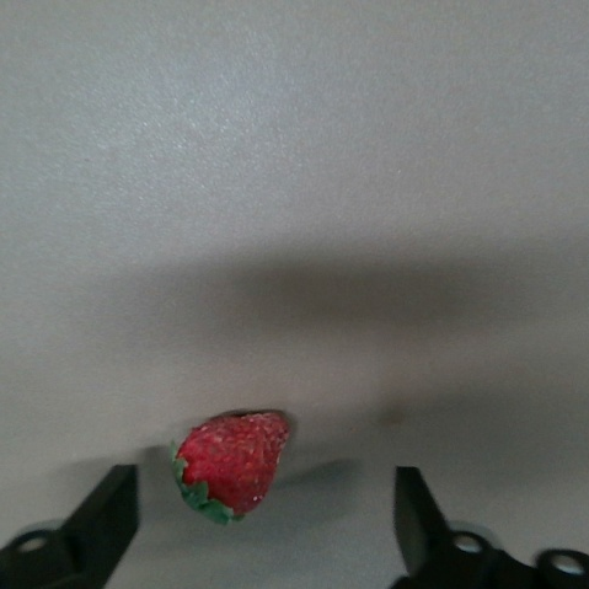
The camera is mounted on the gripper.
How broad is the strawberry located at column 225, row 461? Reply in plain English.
Width-wise, the strawberry located at column 225, row 461 comes in at 2.8 cm.

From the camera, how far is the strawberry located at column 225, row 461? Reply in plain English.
The strawberry located at column 225, row 461 sits 13.3 cm from the camera.

